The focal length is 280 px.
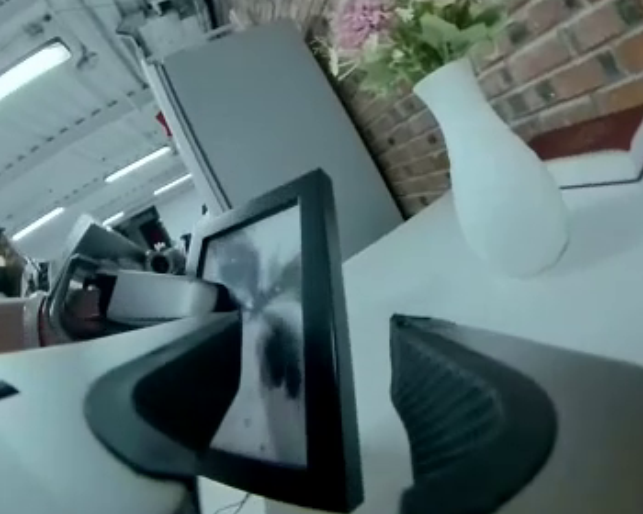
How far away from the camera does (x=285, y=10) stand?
0.836 m

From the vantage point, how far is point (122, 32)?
134.7 centimetres

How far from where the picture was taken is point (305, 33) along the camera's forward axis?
0.843 meters

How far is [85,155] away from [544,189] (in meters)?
4.545

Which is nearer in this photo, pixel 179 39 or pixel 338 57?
pixel 338 57

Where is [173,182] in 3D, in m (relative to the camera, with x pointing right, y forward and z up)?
(-2.166, 3.609, 0.993)

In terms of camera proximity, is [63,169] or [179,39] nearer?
[179,39]

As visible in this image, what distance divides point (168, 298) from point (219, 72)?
86.7 centimetres

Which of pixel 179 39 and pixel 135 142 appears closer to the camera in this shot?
pixel 179 39

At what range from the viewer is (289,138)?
0.805 m

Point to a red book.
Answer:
[605,144]

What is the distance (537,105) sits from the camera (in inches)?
14.90

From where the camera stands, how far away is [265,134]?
78.3cm

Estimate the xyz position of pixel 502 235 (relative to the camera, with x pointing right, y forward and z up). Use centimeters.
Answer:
(16.2, 22.7, 1.1)

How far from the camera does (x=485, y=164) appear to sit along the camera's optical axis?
208 millimetres

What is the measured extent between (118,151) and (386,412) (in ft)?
14.625

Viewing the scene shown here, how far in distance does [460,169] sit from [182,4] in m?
2.360

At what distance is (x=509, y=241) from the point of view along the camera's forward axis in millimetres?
225
